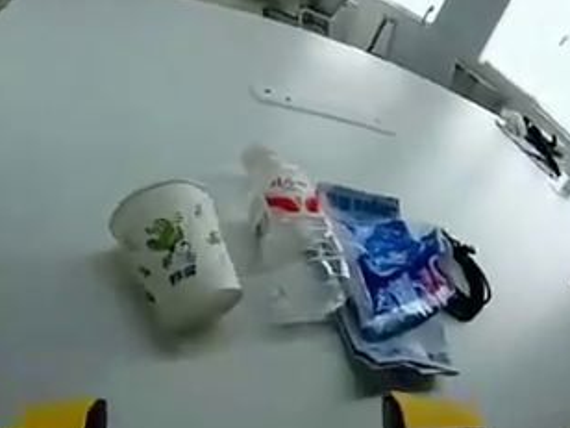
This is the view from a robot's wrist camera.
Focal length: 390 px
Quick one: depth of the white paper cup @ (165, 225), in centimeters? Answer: about 23.1 centimeters
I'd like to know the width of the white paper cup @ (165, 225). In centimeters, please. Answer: about 6.0 centimeters
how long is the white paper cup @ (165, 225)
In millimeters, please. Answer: about 91 millimeters
